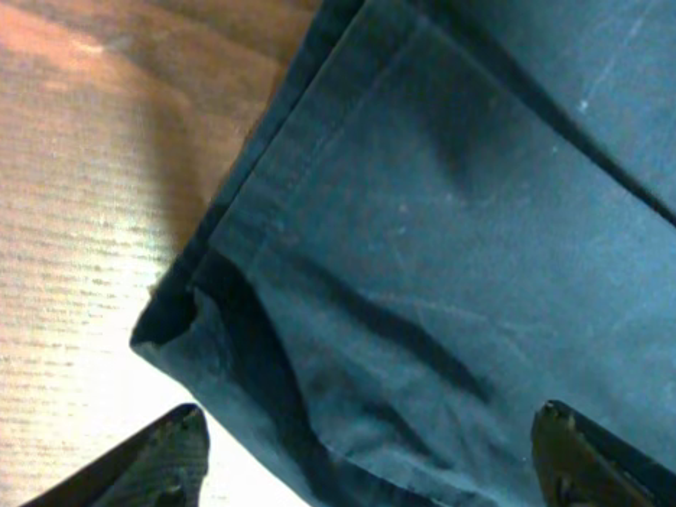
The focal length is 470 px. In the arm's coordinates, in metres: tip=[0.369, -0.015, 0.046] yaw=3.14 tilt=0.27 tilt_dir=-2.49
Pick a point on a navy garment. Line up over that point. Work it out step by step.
Navy garment: pixel (514, 230)
Where the gripper would land: (331, 318)
Error right in the image: about 0.060 m
Error up in the image: about 0.026 m
Image right, in the arm's axes = (cos(yaw), sin(yaw)) = (cos(3.14), sin(3.14)) = (-1.000, 0.002)
Image up, in the arm's axes = (-sin(yaw), cos(yaw)) = (-0.002, -1.000)
Move = error right * image right + error up * image up = 0.060 * (-1.000, 0.002) + 0.026 * (-0.002, -1.000) = (-0.060, -0.026) m
Goal = tip + move = (0.369, -0.015) + (-0.060, -0.026) = (0.309, -0.041) m
Distance to move = sqrt((-0.060)^2 + (-0.026)^2) = 0.065 m
Lined up before the move (within 0.02 m)? 0.065 >= 0.02, so no
